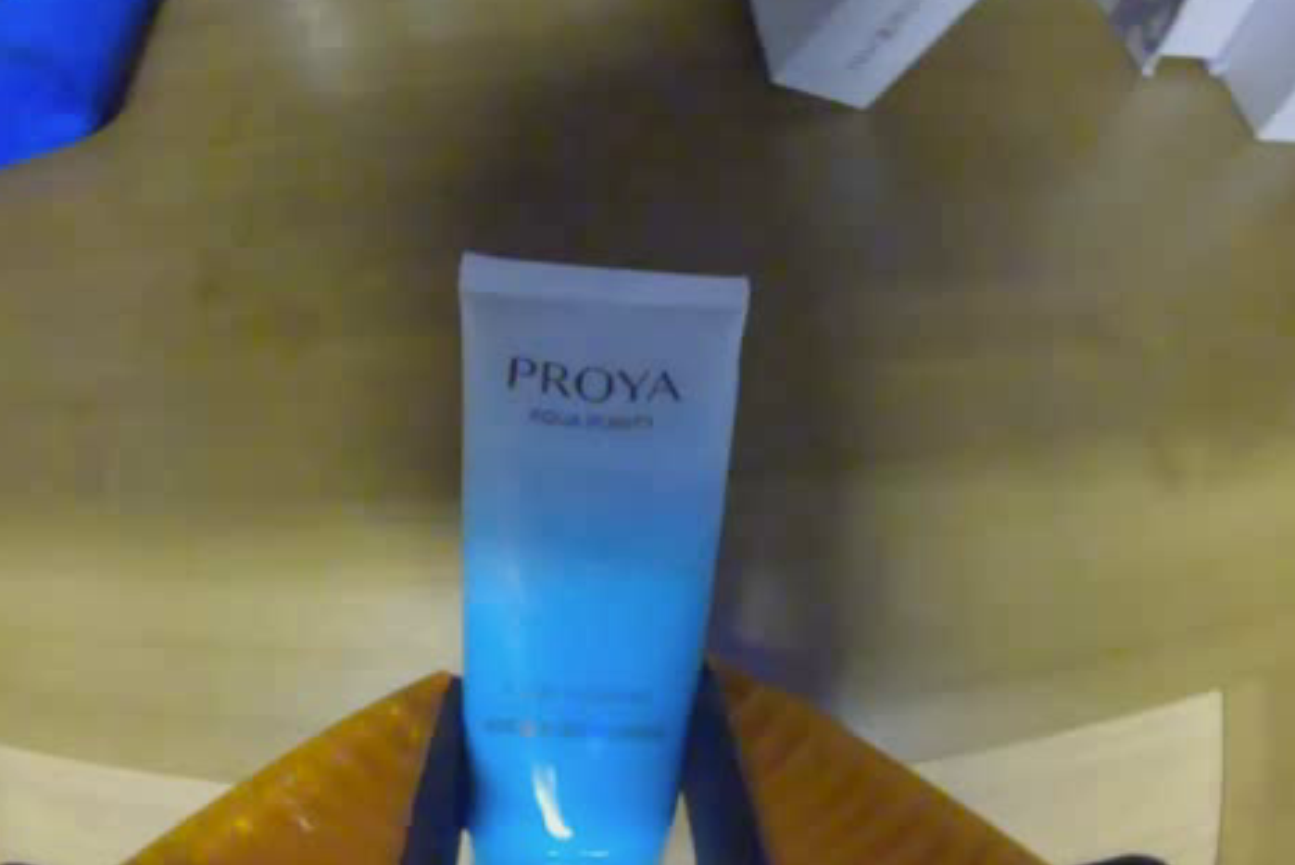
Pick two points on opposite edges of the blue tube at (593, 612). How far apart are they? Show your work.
Real span ≈ 3.3 cm
Endpoints: (463, 599), (706, 624)
Apparent span = √((706 − 463)² + (624 − 599)²) = 244 px
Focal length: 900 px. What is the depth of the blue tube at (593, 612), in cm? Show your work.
Distance = focal length × real span / apparent span = 900 × 3.3 / 244 = 12.2 cm
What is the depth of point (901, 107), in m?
0.22
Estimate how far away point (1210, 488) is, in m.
0.17
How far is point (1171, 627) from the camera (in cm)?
15.4
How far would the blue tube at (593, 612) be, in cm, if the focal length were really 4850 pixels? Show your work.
Distance = focal length × real span / apparent span = 4850 × 3.3 / 244 = 65.6 cm
